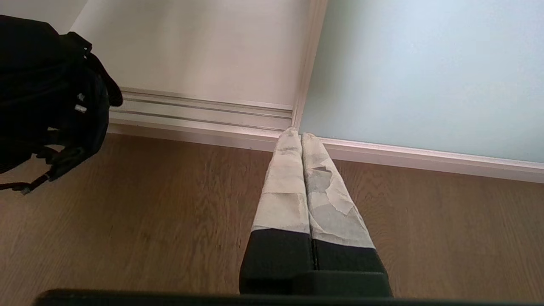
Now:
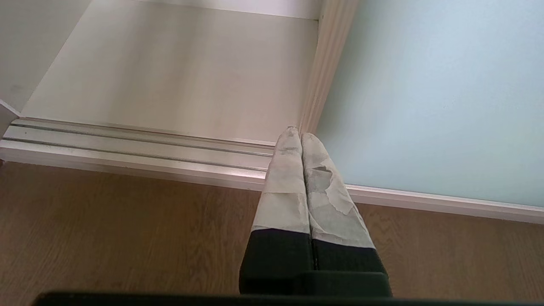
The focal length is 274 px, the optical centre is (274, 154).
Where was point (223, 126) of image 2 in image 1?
[227, 90]
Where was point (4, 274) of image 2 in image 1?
[28, 220]
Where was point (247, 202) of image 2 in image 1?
[249, 159]
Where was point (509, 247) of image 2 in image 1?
[492, 200]
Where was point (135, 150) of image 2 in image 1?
[145, 111]
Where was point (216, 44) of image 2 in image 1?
[220, 18]
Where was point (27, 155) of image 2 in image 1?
hidden
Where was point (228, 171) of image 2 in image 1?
[233, 130]
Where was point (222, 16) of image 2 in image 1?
out of view
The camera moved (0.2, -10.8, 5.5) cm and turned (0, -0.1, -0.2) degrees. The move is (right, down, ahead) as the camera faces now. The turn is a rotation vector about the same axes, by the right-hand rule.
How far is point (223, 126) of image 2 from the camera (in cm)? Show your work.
Same point in image 1: (227, 90)
Lens distortion: small
Without the rotation = (227, 90) rotated by (0, 0.1, 0.2) degrees = (228, 90)
Parallax in y = 90 − 126 = -36 px
Pixels from centre = 90 − 154 = -64 px
Depth = (focal length × move down − pixels from centre × move ahead) ÷ parallax = (274 × (-10.8) − (-64) × 5.5) ÷ (-36) = (-2959.2 − (-352)) ÷ (-36) = -2607.2 ÷ (-36) = 72.4 cm
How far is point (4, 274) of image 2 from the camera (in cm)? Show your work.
Same point in image 1: (28, 220)
Lens distortion: small
Without the rotation = (28, 220) rotated by (0, 0.1, 0.2) degrees = (29, 219)
Parallax in y = 219 − 274 = -55 px
Pixels from centre = 219 − 154 = 65 px
Depth = (focal length × move down − pixels from centre × move ahead) ÷ parallax = (274 × (-10.8) − 65 × 5.5) ÷ (-55) = (-2959.2 − 357.5) ÷ (-55) = -3316.7 ÷ (-55) = 60.3 cm
